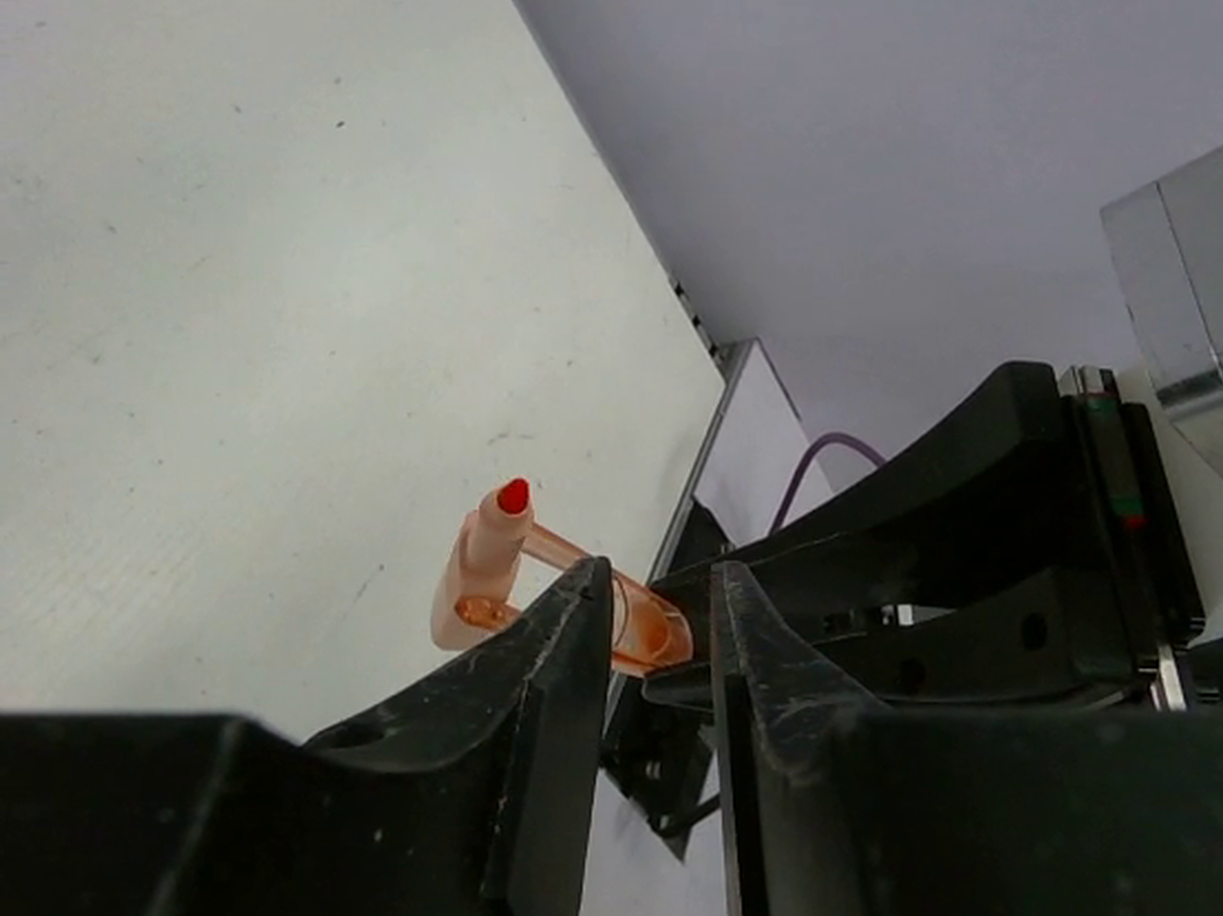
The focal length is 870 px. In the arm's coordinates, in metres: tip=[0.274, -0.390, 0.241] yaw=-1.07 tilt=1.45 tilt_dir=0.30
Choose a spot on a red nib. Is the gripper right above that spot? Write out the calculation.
Red nib: pixel (508, 502)
Where the gripper would land: (39, 705)
Error right in the picture ≈ 0.005 m
Error up in the picture ≈ 0.027 m
Picture right, in the arm's axes = (cos(yaw), sin(yaw)) = (cos(-1.07), sin(-1.07)) = (0.480, -0.877)
Picture up, in the arm's axes = (-sin(yaw), cos(yaw)) = (0.877, 0.480)
Move = error right × picture right + error up × picture up = 0.005 × (0.480, -0.877) + 0.027 × (0.877, 0.480) = (0.026, 0.009) m
Target = tip + move = (0.274, -0.390) + (0.026, 0.009) = (0.300, -0.381) m
Length of the move = √(0.026² + 0.009²) = 0.028 m
Lined up (within 0.02 m)? 0.028 ≥ 0.02, so no
